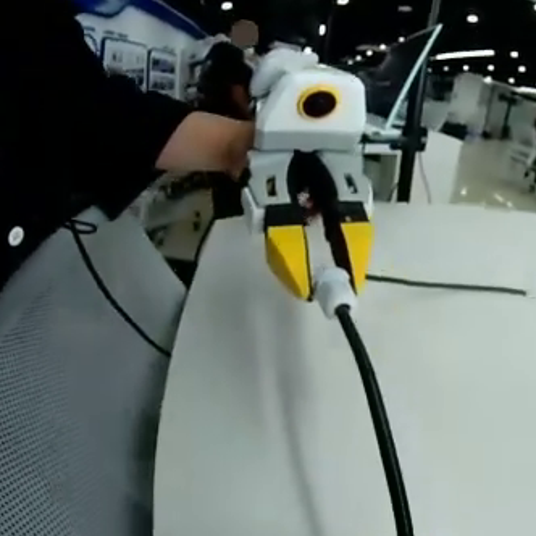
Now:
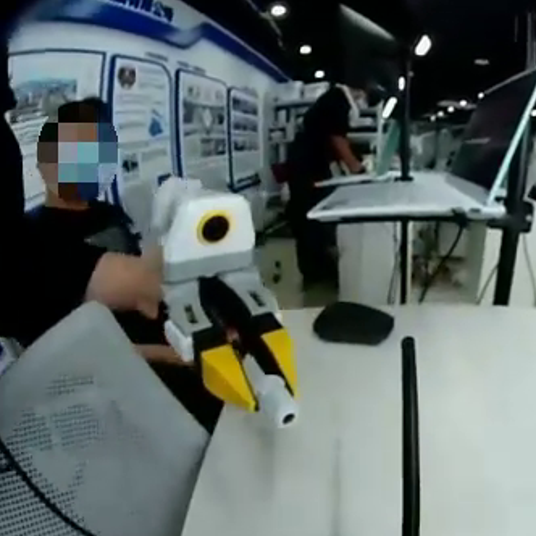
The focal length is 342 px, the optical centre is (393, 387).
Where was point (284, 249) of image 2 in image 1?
[202, 199]
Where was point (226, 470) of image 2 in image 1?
[209, 297]
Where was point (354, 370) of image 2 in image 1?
hidden
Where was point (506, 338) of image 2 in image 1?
[401, 218]
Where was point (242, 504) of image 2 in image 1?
[224, 310]
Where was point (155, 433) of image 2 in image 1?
[159, 276]
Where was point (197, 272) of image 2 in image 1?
moved
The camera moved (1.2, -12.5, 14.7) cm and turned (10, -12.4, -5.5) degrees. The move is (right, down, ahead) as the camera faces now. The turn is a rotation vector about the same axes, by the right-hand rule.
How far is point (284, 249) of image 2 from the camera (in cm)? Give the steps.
In image 1: (202, 199)
Lens distortion: too large to triangulate
Depth ≈ 312.8 cm
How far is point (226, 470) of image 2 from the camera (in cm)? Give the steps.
In image 1: (209, 297)
Lens distortion: too large to triangulate
Depth ≈ 25.4 cm
